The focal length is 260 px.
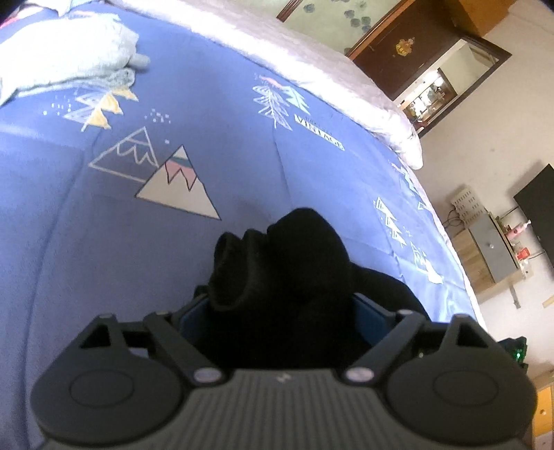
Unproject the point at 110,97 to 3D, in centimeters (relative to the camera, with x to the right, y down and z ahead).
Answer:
(-23.8, -19.3, 25.4)

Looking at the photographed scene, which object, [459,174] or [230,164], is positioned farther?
[459,174]

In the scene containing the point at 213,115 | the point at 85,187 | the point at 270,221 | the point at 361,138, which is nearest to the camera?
the point at 85,187

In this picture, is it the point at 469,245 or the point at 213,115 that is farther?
the point at 469,245

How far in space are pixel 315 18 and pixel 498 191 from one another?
76.62 inches

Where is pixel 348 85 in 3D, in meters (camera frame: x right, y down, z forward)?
(0.255, -0.608, 0.876)

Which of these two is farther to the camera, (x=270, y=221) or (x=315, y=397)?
(x=270, y=221)

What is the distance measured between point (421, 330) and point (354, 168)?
60.3cm

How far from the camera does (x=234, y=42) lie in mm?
607

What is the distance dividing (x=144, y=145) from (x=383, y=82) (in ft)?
8.982

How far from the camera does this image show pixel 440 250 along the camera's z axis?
75.0cm

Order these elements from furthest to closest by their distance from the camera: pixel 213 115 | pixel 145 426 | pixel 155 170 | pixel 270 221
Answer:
pixel 213 115, pixel 270 221, pixel 155 170, pixel 145 426

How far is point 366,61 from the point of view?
6.404 ft

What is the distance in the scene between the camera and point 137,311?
6.73 inches

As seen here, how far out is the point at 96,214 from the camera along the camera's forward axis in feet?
0.604

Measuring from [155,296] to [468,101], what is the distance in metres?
2.607

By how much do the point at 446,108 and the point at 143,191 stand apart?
2.570m

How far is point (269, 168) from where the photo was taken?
38.7cm

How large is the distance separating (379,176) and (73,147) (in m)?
0.746

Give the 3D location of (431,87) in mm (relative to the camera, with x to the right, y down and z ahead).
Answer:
(1874, -1913, 2465)

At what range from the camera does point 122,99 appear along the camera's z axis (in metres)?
0.267

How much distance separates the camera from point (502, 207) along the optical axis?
52.14 inches

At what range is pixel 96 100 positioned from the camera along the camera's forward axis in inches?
9.25
